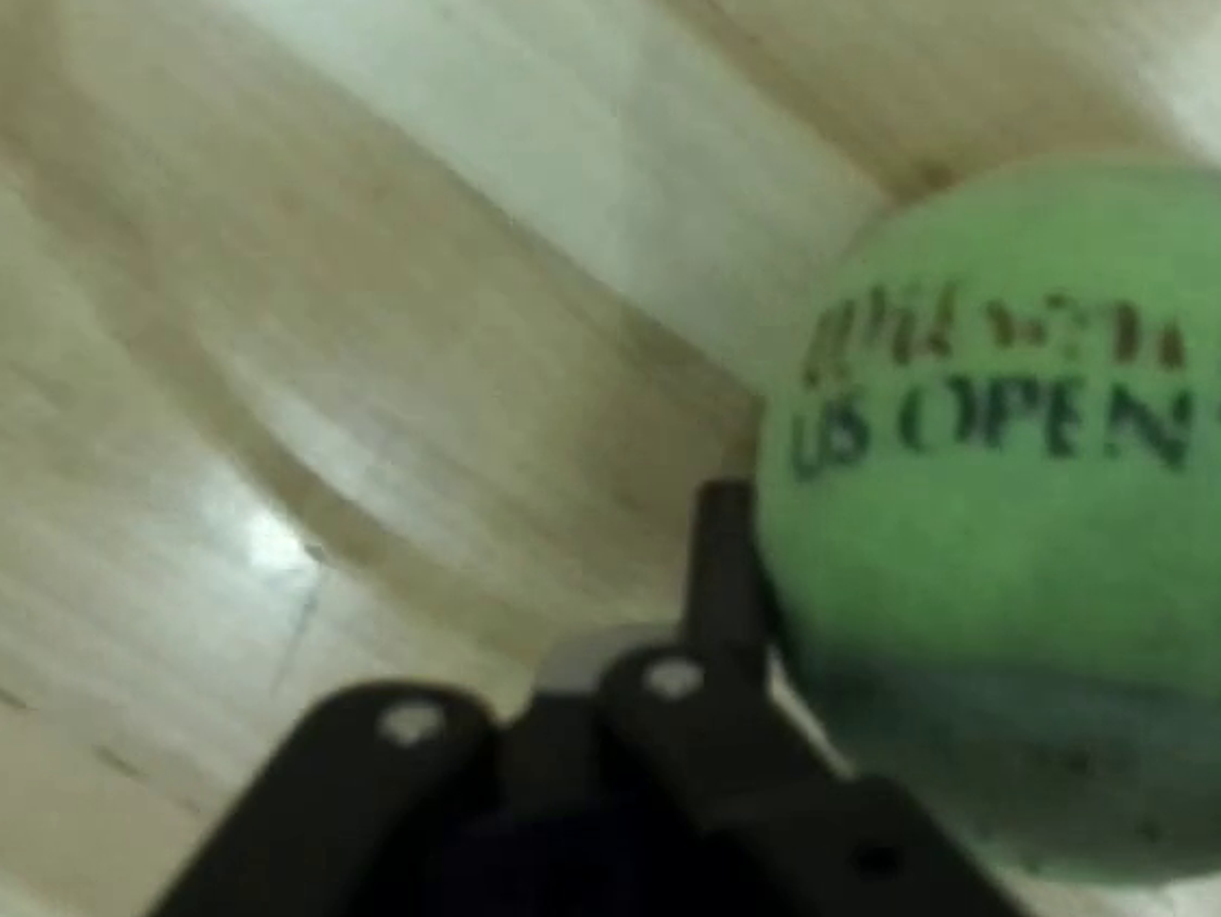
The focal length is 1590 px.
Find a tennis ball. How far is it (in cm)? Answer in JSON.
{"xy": [1117, 500], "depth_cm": 11.5}
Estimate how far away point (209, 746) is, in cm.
19.3
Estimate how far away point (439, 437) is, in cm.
17.9
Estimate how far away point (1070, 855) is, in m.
0.13
